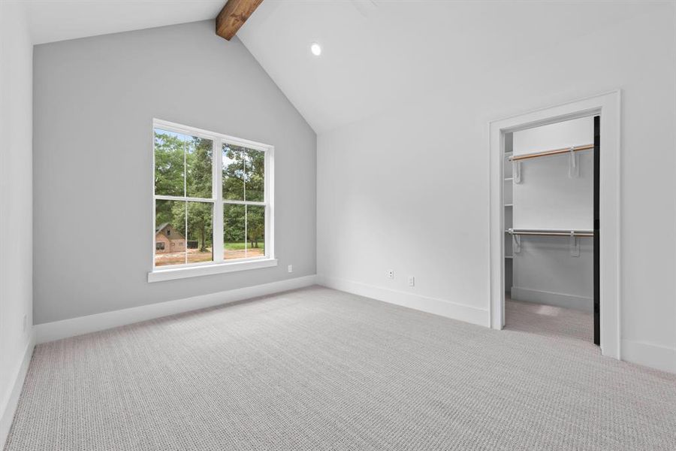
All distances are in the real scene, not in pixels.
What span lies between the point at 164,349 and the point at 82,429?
102 centimetres

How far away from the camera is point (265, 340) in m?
2.84

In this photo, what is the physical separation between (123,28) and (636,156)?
475cm

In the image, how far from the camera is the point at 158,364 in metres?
2.37

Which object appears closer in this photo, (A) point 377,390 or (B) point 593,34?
(A) point 377,390

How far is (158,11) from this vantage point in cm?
312

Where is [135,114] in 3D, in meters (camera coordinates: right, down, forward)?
(-2.16, -1.18, 3.28)

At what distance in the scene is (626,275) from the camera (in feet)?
7.93

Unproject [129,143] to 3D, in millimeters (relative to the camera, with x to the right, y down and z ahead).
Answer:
(-2203, -869, 3246)

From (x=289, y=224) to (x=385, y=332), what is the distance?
2.43 m

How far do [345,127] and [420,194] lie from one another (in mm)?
1727

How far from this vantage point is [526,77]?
289 cm

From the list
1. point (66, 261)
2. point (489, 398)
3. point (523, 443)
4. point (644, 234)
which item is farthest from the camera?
point (66, 261)

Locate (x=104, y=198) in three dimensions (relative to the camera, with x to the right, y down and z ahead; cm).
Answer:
(-236, -27, 309)

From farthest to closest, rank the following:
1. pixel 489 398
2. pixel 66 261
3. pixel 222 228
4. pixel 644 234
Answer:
pixel 222 228 → pixel 66 261 → pixel 644 234 → pixel 489 398

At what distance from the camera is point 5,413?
1589mm

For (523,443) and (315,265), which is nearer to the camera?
(523,443)

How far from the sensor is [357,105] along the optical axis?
4281 mm

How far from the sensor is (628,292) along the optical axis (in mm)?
2412

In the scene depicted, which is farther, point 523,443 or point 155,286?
point 155,286

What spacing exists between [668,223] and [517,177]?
2.21 m

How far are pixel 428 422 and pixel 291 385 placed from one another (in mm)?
897

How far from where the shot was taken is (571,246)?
394 cm
